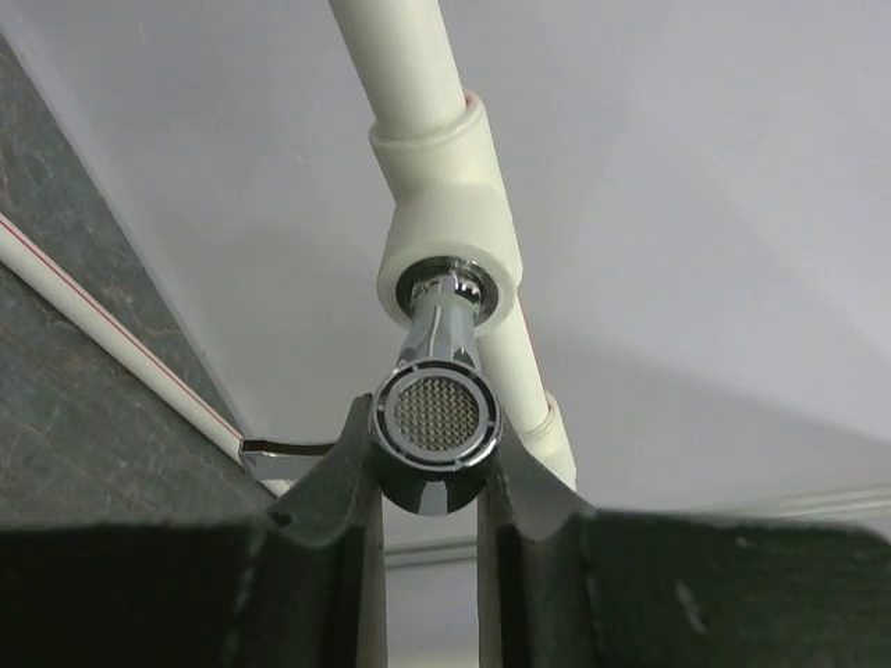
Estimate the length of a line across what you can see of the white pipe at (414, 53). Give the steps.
Actual size ≈ 2.3 cm
Edge pixels: (359, 75), (447, 40)
Apparent size = sqrt((447 - 359)^2 + (75 - 40)^2) = 95 px
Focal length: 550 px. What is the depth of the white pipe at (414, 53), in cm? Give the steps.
Depth = focal length * actual size / apparent size = 550 * 2.3 / 95 = 13.3 cm
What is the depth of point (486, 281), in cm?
14.2
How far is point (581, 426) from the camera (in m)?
0.68
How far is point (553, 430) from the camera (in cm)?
24.9
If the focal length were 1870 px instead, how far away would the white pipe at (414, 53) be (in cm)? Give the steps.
Depth = focal length * actual size / apparent size = 1870 * 2.3 / 95 = 45.3 cm
